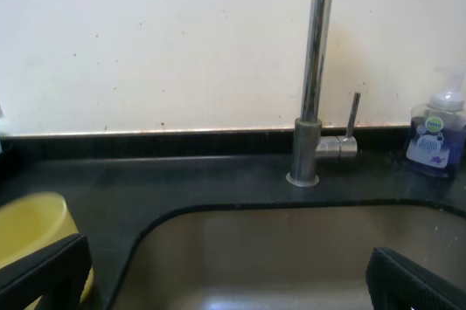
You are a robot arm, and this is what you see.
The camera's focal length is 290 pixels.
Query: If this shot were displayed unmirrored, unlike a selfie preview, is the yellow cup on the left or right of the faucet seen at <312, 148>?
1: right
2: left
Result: 2
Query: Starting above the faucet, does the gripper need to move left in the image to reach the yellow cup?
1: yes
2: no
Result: 1
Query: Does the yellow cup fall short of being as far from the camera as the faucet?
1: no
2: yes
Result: 2
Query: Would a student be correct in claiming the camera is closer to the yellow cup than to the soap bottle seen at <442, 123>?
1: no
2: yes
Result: 2
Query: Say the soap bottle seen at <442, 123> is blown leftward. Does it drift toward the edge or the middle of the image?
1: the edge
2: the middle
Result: 2
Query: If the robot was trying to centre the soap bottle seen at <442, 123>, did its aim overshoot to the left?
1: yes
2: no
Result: 1
